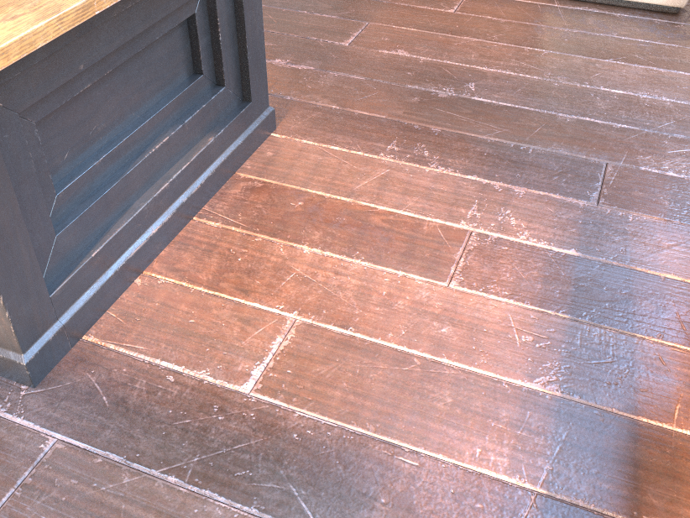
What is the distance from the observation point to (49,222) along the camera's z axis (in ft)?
6.86

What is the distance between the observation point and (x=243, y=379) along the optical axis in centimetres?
215

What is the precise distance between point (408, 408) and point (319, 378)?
0.89 ft

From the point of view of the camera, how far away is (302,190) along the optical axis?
2.86m

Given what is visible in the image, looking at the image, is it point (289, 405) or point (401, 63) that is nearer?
point (289, 405)

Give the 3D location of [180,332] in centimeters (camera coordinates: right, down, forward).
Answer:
(-50, 23, 229)

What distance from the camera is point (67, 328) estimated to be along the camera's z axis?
2.20m

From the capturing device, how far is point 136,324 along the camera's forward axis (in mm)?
2319

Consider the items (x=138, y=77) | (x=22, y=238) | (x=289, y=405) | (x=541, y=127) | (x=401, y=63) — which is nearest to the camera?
(x=22, y=238)

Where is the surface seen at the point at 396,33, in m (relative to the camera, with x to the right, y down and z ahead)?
(0.28, -1.23, 3.99)

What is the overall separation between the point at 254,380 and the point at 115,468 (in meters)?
0.44

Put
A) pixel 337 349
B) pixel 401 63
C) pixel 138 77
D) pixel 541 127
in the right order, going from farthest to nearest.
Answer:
pixel 401 63 > pixel 541 127 > pixel 138 77 > pixel 337 349

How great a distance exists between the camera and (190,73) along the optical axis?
8.90ft

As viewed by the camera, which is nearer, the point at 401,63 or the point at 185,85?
the point at 185,85

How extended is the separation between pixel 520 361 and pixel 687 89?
203cm

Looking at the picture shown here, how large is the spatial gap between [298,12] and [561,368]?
281 centimetres

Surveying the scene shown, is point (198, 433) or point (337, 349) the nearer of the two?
point (198, 433)

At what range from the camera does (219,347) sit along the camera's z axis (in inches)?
88.4

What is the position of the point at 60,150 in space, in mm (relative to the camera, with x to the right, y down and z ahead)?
(-837, -318, 2168)

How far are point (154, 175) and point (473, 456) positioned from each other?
1.39 metres

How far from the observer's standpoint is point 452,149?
3088 millimetres

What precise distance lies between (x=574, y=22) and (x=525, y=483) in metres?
3.02

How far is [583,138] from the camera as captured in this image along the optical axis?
3156mm
